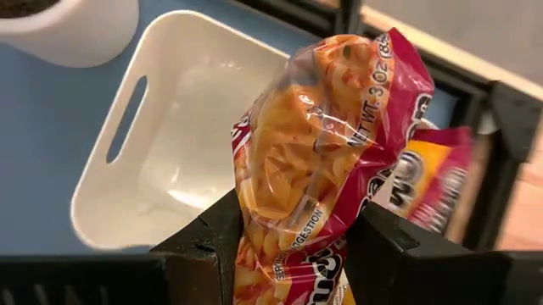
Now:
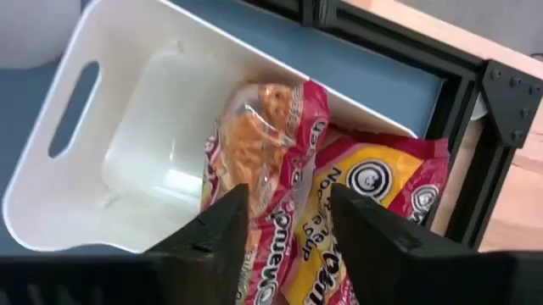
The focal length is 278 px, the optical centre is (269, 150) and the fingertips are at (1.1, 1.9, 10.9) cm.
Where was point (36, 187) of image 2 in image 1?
[94, 189]
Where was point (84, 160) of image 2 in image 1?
[128, 169]
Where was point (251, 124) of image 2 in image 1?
[300, 106]
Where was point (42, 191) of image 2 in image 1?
[98, 194]
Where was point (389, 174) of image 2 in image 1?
[422, 162]
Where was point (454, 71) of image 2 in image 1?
[464, 89]
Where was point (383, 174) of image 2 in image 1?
[417, 163]
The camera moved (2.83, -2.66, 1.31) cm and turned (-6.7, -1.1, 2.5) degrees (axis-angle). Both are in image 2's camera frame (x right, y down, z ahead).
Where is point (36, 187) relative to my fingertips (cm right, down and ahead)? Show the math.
Same point in image 1: (94, 189)
Lens distortion: small
With the camera's turn undone = (94, 189) rotated by (6.7, 1.1, -2.5) degrees = (104, 163)
Parallax in x = 104 − 36 = 68 px
Pixels from centre = 104 − 269 = -165 px
Depth = (focal length × move right − pixels from centre × move ahead) ÷ parallax = (278 × 2.83 − (-165) × 1.31) ÷ 68 = (786.74 − (-216.15)) ÷ 68 = 1002.89 ÷ 68 = 14.7 cm
Right of the camera ≈ -12.6 cm
Down from the camera ≈ 2.0 cm
Offset = (right, down, depth) − fingertips = (-12.6, 2.0, 14.7) − (1.1, 1.9, 10.9) = (-13.7, 0.1, 3.8) cm
Would the fingertips close on that exact spot? no
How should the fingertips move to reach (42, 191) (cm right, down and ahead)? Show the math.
Same point in image 1: (98, 194)
Lens distortion: small
With the camera's turn undone = (98, 194) rotated by (6.7, 1.1, -2.5) degrees = (109, 168)
Parallax in x = 109 − 42 = 67 px
Pixels from centre = 109 − 269 = -160 px
Depth = (focal length × move right − pixels from centre × move ahead) ÷ parallax = (278 × 2.83 − (-160) × 1.31) ÷ 67 = (786.74 − (-209.6)) ÷ 67 = 996.34 ÷ 67 = 14.9 cm
Right of the camera ≈ -12.4 cm
Down from the camera ≈ 2.3 cm
Offset = (right, down, depth) − fingertips = (-12.4, 2.3, 14.9) − (1.1, 1.9, 10.9) = (-13.5, 0.4, 4.0) cm
Would the fingertips close on that exact spot? no
